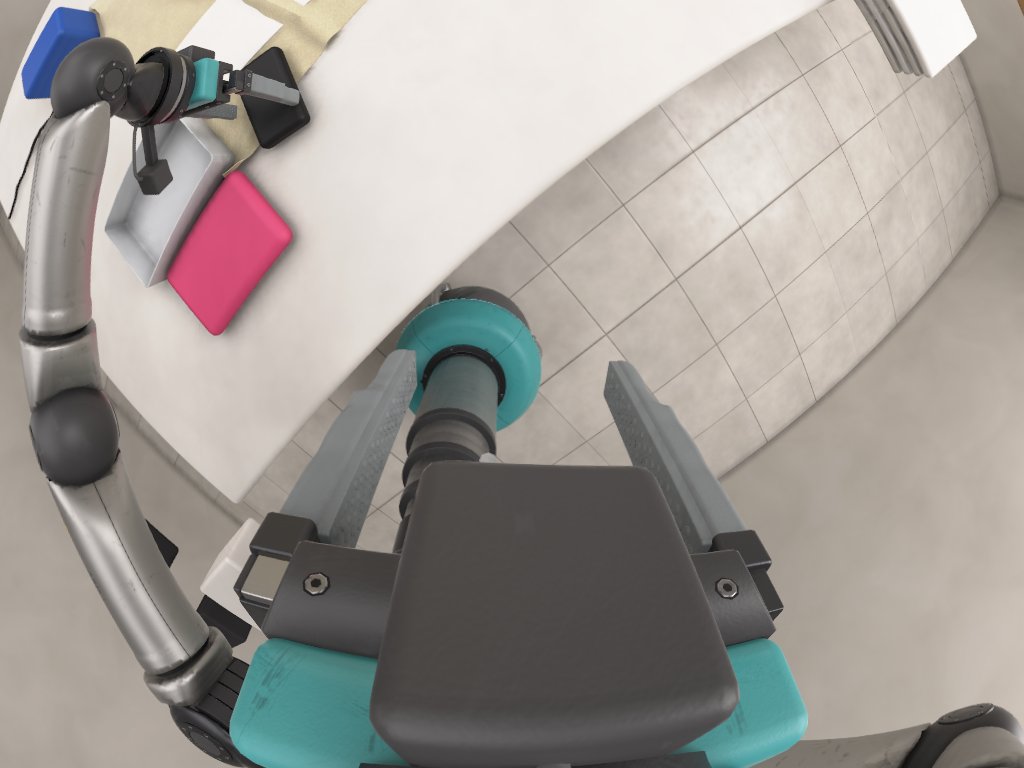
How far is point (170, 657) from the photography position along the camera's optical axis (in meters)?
0.186

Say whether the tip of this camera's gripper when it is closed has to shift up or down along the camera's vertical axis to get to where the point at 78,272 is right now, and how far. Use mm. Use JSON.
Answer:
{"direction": "up", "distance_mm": 75}

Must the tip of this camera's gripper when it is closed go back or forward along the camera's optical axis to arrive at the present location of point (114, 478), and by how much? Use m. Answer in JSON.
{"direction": "forward", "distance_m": 0.033}

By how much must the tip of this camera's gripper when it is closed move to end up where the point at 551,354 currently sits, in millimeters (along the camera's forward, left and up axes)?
(1146, -130, 93)

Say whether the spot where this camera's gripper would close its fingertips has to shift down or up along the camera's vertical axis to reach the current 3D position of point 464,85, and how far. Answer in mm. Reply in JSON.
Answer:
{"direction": "up", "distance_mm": 315}

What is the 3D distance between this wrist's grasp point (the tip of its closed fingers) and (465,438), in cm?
46.4

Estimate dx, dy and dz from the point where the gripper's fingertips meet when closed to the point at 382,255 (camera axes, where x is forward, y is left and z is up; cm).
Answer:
(26.2, 15.0, 14.4)

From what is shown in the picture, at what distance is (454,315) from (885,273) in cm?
178.4

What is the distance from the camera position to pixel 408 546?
38 millimetres

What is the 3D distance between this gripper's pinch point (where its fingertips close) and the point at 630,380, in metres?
0.050

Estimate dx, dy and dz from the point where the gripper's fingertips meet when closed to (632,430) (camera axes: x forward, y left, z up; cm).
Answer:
(-3.8, -4.1, -2.0)

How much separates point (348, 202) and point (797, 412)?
1.808 metres

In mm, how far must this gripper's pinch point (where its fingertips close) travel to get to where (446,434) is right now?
463

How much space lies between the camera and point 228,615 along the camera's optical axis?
0.626 metres

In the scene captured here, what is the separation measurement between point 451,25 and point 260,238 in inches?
12.82

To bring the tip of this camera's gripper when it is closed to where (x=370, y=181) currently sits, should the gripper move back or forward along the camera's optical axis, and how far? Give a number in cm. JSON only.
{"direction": "forward", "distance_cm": 22.2}

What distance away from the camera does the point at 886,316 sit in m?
1.230

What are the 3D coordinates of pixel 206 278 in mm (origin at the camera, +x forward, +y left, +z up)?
(400, 395, 136)

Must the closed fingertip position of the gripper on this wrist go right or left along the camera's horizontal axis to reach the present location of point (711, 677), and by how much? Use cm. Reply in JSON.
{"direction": "right", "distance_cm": 1.7}

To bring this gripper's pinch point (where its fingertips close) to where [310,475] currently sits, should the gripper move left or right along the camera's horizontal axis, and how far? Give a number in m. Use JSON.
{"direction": "left", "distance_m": 0.050}
